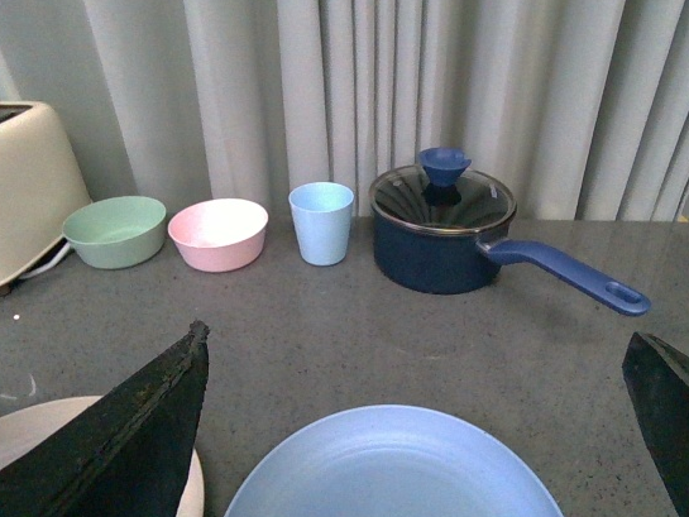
If I want the fingers aimed exactly at the pale plate seen at (15,429), how do I shift them without going forward in cm? Roughly is fine.
=> 28 centimeters left, then 25 centimeters down
From the tips of the fingers, how far is it to the light blue plate seen at (397,475) in cm? Roughly is fine.
=> 31 centimeters
What is the depth gap between the gripper fingertips and the pale plate seen at (15,429), along the approach direction only in cm? Roughly is fine.
=> 18 centimeters
